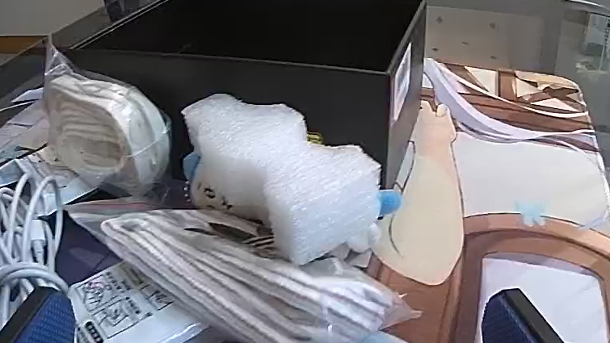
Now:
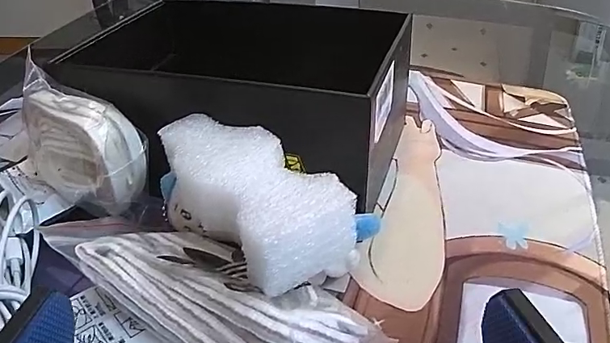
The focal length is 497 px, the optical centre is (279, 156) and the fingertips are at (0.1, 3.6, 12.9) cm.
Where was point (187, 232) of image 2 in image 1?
[210, 209]
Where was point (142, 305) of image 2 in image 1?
[170, 277]
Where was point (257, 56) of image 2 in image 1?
[274, 41]
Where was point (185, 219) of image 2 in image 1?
[208, 197]
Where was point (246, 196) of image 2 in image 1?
[272, 167]
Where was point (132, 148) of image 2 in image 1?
[155, 129]
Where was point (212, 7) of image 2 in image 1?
out of view
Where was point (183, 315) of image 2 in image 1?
[211, 286]
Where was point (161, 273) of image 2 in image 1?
[188, 246]
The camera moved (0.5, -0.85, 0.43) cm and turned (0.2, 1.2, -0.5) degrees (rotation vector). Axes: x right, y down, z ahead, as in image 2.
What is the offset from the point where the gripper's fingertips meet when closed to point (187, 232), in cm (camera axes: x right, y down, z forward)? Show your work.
Same point in image 1: (210, 209)
Lens distortion: small
With the camera's turn undone = (210, 209) rotated by (-0.2, -1.2, 0.5) degrees = (199, 210)
Shift in y = 210 − 232 = -22 px
Pixels from centre = 210 − 156 = 54 px
Depth = (focal length × move down − pixels from centre × move ahead) ÷ shift = (497 × (-0.85) − 54 × 0.43) ÷ (-22) = (-422.45 − 23.22) ÷ (-22) = -445.67 ÷ (-22) = 20.3 cm
Right of the camera = (x − centre x) × depth ÷ focal length = (187 − 279) × 20.3 ÷ 497 = -3.8 cm
Down from the camera = (y − centre y) × depth ÷ focal length = (232 − 156) × 20.3 ÷ 497 = 3.1 cm
Offset = (right, down, depth) − fingertips = (-3.8, 3.1, 20.3) − (0.1, 3.6, 12.9) = (-3.9, -0.5, 7.4) cm
Would closing now pinch that exact spot? no
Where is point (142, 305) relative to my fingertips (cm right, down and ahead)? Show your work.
Same point in image 1: (170, 277)
Lens distortion: too large to triangulate
Depth by eye ≈ 15.5 cm
Right of the camera ≈ -4.5 cm
Down from the camera ≈ 4.9 cm
Offset = (right, down, depth) − fingertips = (-4.5, 4.9, 15.5) − (0.1, 3.6, 12.9) = (-4.6, 1.3, 2.6) cm
Would closing now pinch that exact spot? no
